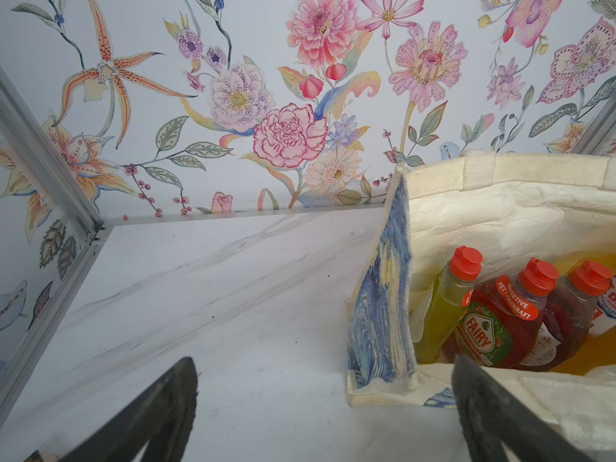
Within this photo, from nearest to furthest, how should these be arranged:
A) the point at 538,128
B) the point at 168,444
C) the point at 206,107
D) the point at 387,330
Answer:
the point at 168,444, the point at 387,330, the point at 206,107, the point at 538,128

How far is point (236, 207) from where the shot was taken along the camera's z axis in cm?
62.7

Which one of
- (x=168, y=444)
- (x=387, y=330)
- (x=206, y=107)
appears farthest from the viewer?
(x=206, y=107)

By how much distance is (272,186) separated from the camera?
604 mm

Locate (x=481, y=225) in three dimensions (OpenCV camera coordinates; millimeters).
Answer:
(188, -5, 268)

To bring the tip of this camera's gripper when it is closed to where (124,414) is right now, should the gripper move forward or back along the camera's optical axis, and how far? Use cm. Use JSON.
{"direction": "back", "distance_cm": 2.3}

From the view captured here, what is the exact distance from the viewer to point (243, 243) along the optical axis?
54.7 cm

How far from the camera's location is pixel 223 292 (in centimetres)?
47.0

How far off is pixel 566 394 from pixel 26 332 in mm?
695

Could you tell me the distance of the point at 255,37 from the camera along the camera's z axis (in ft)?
1.375

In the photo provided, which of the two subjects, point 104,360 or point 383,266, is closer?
point 383,266

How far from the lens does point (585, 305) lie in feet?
0.855

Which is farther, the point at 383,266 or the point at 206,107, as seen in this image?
the point at 206,107

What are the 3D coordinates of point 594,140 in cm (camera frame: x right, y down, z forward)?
(71.8, -21.2, 59.2)

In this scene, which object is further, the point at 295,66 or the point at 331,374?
the point at 295,66

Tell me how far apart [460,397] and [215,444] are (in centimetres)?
34.7

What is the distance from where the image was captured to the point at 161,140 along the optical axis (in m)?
0.511

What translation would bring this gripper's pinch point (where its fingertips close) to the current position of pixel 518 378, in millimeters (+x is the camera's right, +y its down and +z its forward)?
(120, 34, 52)

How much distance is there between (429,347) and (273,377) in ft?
0.712

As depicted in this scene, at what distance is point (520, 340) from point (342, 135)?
17.27 inches

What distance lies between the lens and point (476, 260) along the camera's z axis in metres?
0.253

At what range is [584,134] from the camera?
605 mm

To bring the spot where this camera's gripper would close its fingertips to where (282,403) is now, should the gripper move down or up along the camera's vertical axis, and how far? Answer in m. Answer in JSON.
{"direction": "down", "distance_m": 0.167}

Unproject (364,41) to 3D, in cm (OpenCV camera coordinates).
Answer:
(9.9, -30.9, 43.8)

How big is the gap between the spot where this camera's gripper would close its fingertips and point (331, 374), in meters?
0.320

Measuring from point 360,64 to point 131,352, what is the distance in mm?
575

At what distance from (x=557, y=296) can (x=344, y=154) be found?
1.403 feet
